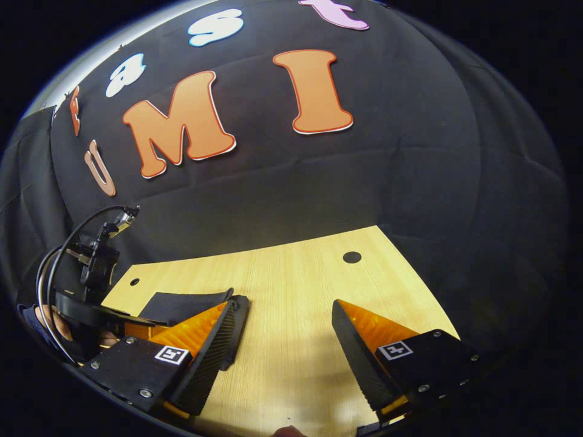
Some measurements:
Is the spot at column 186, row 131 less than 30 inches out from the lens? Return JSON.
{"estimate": true}
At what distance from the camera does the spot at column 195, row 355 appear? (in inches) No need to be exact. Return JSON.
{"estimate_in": 3}
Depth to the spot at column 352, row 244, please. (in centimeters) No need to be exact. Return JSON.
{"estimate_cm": 61}
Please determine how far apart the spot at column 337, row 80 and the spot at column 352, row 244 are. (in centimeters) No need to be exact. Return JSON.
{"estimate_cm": 56}
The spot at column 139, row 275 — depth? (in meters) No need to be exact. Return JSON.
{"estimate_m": 0.68}
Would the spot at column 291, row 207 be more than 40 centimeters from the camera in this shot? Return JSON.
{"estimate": true}
